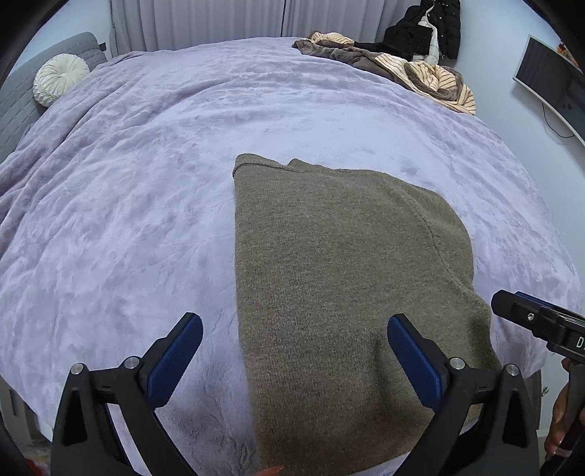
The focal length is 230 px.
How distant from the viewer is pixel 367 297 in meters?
0.148

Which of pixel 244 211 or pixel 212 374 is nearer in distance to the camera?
pixel 212 374

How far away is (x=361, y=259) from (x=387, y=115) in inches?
15.90

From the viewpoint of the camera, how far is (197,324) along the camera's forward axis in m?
0.103

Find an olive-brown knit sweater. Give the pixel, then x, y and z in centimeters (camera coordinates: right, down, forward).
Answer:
(339, 278), at (3.2, 2.0, 15.4)

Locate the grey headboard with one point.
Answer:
(14,106)

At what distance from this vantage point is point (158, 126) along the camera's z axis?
322 millimetres

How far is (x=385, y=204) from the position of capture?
192 mm

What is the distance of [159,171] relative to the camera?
269mm

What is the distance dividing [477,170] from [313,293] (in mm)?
471

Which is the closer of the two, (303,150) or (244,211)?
(244,211)

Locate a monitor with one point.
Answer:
(548, 80)

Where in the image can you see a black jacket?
(426, 31)

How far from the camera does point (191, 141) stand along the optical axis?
309mm

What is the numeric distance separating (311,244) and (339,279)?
0.110 ft

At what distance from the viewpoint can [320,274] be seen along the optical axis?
153mm

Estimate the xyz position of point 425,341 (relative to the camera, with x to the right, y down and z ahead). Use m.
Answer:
(0.054, 0.038, 0.077)

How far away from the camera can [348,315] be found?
0.455 feet

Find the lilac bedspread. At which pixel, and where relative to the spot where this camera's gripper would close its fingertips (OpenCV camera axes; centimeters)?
[128,204], offset (-21.9, -9.4, 10.4)

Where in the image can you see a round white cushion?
(60, 82)

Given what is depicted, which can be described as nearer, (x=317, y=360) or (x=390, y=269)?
(x=317, y=360)

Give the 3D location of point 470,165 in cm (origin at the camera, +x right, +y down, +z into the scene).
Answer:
(37.7, -18.1, 34.9)

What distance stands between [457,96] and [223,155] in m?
0.788
